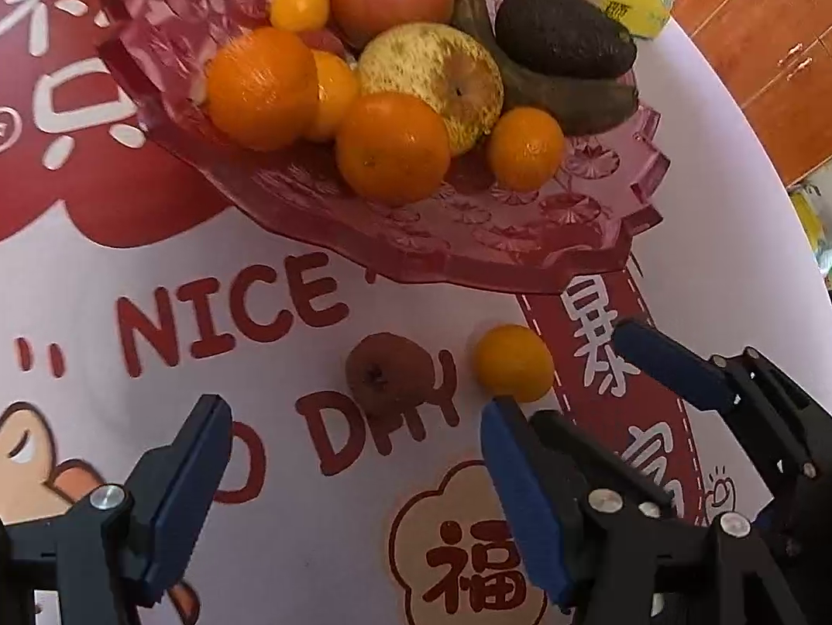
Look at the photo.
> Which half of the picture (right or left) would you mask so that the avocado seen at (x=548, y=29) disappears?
Right.
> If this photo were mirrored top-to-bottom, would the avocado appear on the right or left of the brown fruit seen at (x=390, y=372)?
Right.
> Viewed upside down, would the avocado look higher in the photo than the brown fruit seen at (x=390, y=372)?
No.
